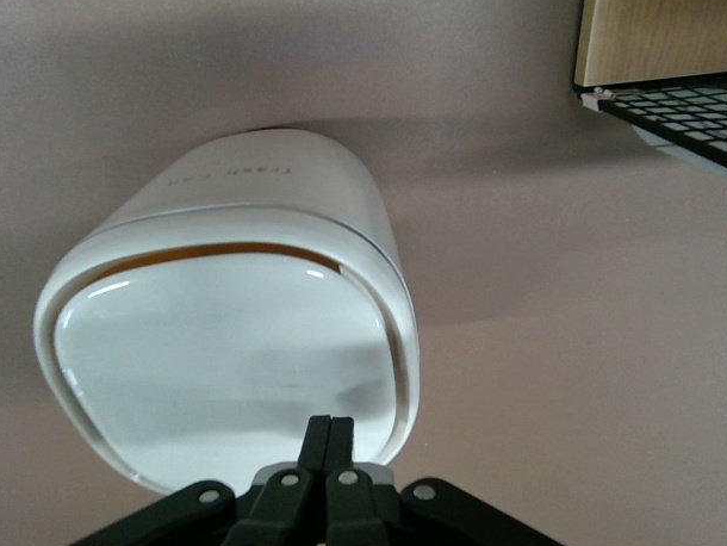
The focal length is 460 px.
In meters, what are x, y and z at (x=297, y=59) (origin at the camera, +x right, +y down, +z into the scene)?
(-0.034, -0.109, 0.234)

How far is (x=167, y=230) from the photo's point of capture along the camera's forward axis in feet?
0.450

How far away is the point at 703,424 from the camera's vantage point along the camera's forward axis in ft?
1.294

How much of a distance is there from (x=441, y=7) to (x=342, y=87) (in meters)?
0.062

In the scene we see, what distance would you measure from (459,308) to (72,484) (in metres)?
0.376

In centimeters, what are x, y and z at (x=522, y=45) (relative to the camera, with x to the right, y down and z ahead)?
(8.2, -11.7, 23.4)

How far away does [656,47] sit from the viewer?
0.218m

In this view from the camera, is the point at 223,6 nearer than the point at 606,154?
Yes

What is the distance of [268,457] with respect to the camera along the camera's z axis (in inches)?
7.05

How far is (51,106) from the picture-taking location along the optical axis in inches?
9.51

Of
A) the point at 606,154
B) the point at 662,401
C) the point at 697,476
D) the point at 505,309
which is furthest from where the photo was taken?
the point at 697,476

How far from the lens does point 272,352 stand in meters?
0.152

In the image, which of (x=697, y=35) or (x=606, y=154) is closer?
(x=697, y=35)

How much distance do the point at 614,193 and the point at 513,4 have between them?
0.420 ft

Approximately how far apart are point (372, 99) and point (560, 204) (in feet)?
0.433

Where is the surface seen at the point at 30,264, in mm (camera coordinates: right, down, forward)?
(-212, -6, 290)

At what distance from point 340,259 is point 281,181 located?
46 millimetres

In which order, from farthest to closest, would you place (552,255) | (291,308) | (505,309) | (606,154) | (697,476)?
1. (697,476)
2. (505,309)
3. (552,255)
4. (606,154)
5. (291,308)

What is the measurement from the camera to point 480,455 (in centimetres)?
40.5

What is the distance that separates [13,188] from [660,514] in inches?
24.44

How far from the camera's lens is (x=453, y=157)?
26.4cm

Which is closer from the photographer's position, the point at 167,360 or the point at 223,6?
the point at 167,360

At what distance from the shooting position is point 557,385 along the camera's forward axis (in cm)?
36.3
